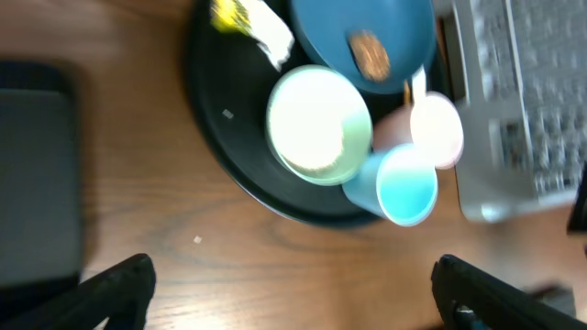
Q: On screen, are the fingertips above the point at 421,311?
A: yes
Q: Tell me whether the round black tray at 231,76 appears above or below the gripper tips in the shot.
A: above
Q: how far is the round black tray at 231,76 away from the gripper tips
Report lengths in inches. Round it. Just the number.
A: 10
